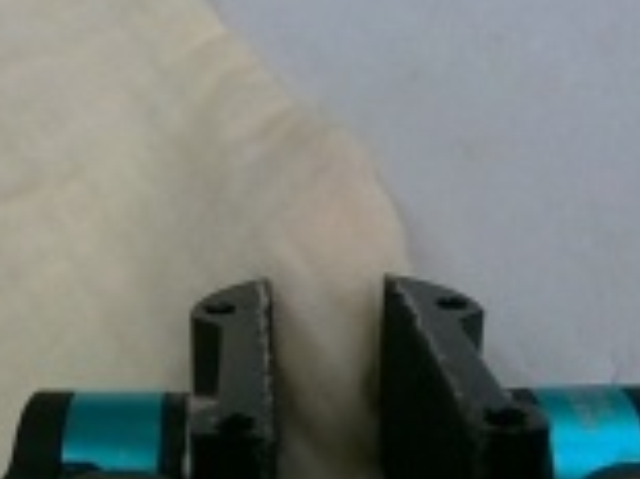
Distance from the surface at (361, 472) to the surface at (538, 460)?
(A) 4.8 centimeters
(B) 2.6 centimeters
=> (B)
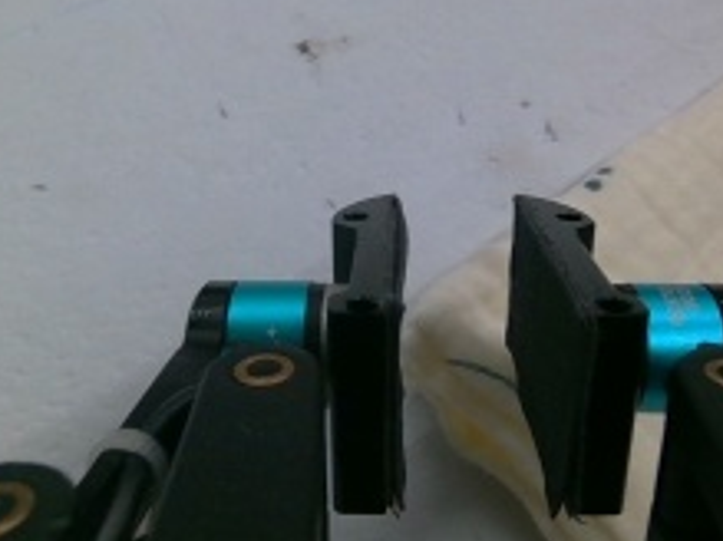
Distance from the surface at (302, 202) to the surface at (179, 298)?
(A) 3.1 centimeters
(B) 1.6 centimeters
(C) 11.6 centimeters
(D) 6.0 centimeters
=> (A)
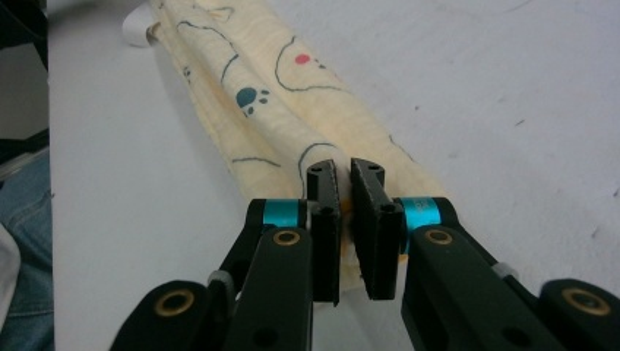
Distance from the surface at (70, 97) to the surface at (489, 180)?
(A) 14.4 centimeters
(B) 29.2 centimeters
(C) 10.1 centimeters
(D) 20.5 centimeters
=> (B)
